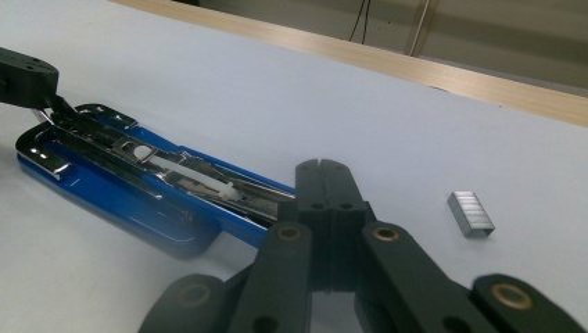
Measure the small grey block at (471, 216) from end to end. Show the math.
True size ~ 2.6 cm
Opposite edges: (457, 192), (482, 236)
Size in the image = sqrt((482 - 457)**2 + (236 - 192)**2) = 51 px
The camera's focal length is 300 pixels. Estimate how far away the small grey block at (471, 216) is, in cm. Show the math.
Distance = focal length * true size / size in the image = 300 * 2.6 / 51 = 15.3 cm
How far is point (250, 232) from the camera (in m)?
0.111
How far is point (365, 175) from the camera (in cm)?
18.2
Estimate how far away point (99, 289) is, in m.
0.128
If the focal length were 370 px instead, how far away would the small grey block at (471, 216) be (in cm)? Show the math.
Distance = focal length * true size / size in the image = 370 * 2.6 / 51 = 18.9 cm
